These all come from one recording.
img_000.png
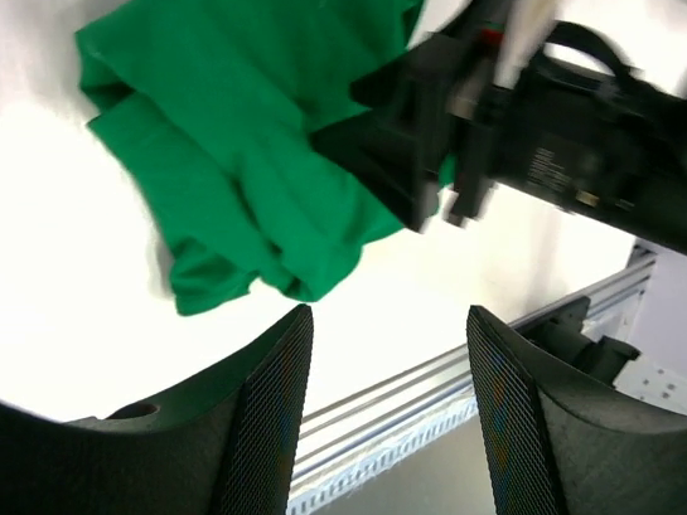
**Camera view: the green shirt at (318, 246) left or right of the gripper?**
With respect to the fingers, the green shirt at (318, 246) is located on the left.

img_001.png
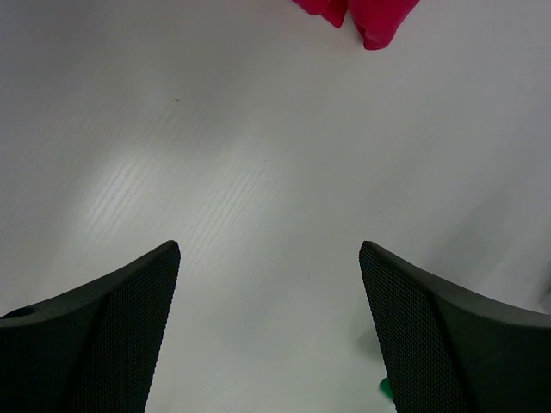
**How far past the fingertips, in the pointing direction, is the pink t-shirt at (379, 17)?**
The fingertips would come level with the pink t-shirt at (379, 17) after a forward move of 15.1 centimeters.

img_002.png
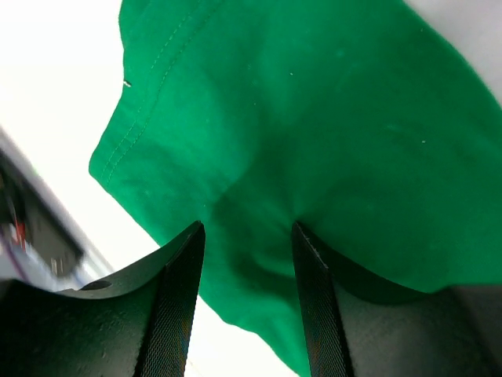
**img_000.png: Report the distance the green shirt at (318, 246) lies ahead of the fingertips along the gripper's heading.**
Looking down the gripper's axis, the fingertips are behind the green shirt at (318, 246) by 11.9 centimeters.

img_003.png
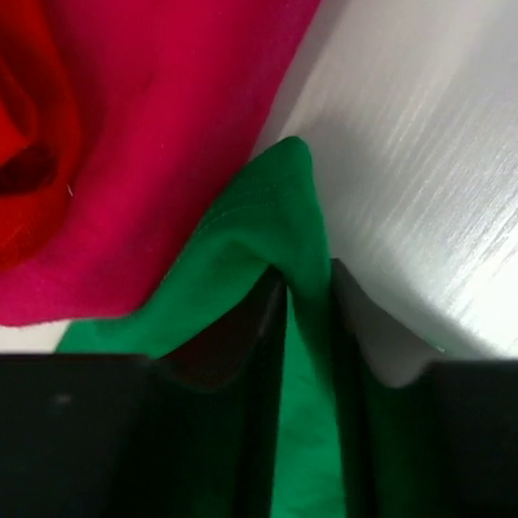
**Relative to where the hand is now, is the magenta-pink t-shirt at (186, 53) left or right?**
The side of the gripper that the magenta-pink t-shirt at (186, 53) is on is the left.

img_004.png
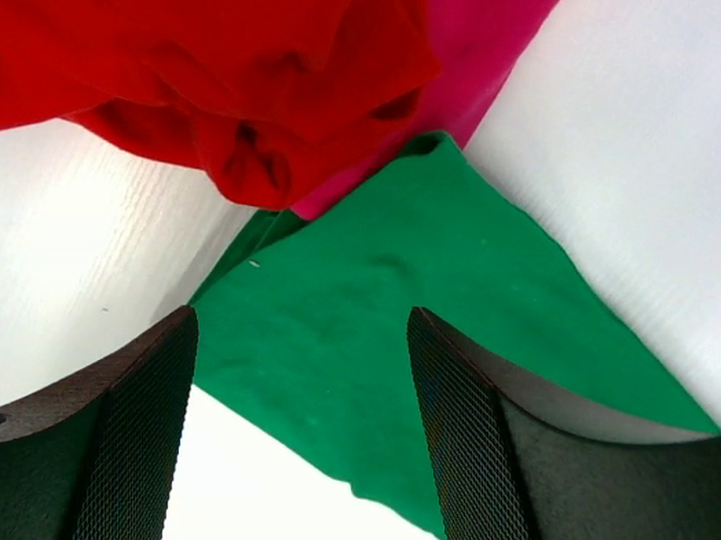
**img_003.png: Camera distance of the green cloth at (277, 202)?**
The depth of the green cloth at (277, 202) is 14.5 centimeters.

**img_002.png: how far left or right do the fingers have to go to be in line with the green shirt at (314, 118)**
The lateral move that lines the hand up with the green shirt at (314, 118) is 2.6 centimeters right.

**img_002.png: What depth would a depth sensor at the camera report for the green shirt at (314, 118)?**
The green shirt at (314, 118) sits 11.6 centimeters from the camera.

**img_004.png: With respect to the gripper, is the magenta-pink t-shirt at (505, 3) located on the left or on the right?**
Measured against the claw, the magenta-pink t-shirt at (505, 3) lies right.

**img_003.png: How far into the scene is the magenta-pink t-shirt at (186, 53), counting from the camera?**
The z-distance from the camera to the magenta-pink t-shirt at (186, 53) is 11.4 centimeters.

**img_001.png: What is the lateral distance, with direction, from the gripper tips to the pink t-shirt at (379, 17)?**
The lateral move that lines the hand up with the pink t-shirt at (379, 17) is 7.1 centimeters right.

